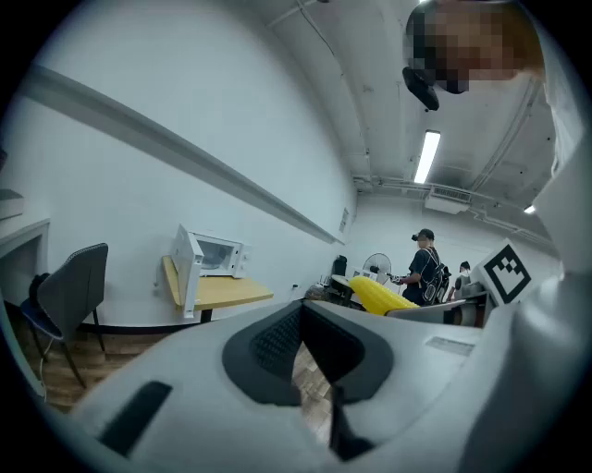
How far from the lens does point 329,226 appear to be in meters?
2.559

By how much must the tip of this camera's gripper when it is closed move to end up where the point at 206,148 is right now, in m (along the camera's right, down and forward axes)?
(-0.620, -0.636, 0.628)

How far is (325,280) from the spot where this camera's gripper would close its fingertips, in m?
3.329

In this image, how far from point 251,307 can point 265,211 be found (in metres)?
1.221

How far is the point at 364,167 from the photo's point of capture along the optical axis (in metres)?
2.682

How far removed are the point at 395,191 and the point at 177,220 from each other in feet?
14.177

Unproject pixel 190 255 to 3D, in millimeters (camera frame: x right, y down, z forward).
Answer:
(-385, 71, 419)

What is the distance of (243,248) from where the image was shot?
0.910 meters

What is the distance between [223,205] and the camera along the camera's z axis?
1.091 meters

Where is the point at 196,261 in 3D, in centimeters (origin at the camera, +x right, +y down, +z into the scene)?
(-32.9, 8.5, 38.6)

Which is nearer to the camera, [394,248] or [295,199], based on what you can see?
[295,199]

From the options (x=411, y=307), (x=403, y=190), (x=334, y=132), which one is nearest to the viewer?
(x=411, y=307)

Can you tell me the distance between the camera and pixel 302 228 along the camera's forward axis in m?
2.116

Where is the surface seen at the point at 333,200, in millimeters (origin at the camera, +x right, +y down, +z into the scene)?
(634, -654, 2470)

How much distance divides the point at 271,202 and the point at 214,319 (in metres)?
1.416

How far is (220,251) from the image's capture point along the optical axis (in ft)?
3.136

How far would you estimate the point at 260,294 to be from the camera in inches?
32.78

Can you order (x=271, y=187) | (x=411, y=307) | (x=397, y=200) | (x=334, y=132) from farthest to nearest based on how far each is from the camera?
1. (x=397, y=200)
2. (x=334, y=132)
3. (x=271, y=187)
4. (x=411, y=307)

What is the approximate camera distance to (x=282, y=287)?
2034 mm

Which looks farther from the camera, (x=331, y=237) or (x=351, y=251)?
(x=351, y=251)

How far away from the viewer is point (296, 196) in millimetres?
1602

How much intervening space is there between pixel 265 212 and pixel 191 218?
736 millimetres

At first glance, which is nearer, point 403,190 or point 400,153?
point 400,153

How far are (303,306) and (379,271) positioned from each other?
3336 millimetres

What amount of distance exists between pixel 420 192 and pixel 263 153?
12.358 feet

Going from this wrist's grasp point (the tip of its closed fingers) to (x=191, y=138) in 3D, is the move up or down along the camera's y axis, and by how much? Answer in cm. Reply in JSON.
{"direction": "up", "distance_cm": 66.6}

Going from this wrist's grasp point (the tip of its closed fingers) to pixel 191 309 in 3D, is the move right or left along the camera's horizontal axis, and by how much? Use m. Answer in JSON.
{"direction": "left", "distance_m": 0.389}
